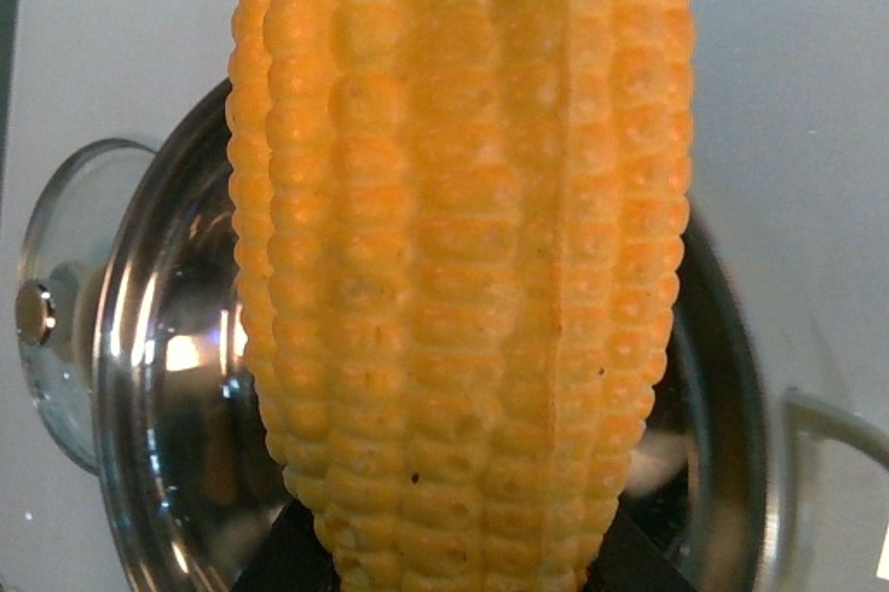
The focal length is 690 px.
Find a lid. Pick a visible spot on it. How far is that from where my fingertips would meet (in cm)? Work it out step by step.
Where the fingertips would meet: at (437, 447), depth ≈ 10.0 cm
Lid: at (84, 198), depth ≈ 49.6 cm
Ahead = object depth - fingertip depth = 49.6 - 10.0 = 39.6 cm
Right of the fingertips ≈ -22.4 cm
Down from the fingertips ≈ -9.1 cm
Distance = √(ahead² + right² + down²) = √(39.6² + (-22.4)² + (-9.1)²) = 46.4 cm
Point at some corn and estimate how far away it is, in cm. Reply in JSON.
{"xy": [461, 59], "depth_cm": 6.1}
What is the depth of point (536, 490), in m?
0.064
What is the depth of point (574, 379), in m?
0.063
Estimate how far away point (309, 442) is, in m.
0.068
